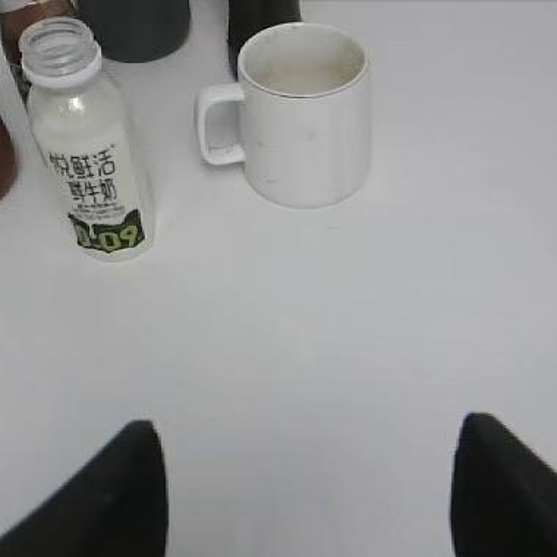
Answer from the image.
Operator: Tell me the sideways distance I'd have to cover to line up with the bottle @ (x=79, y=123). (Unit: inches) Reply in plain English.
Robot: To line the gripper up with the bottle @ (x=79, y=123), it needs to move 4.6 inches left.
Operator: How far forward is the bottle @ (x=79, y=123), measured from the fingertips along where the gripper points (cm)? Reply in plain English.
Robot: The approach-axis offset between the TCP and the bottle @ (x=79, y=123) is 29.1 centimetres.
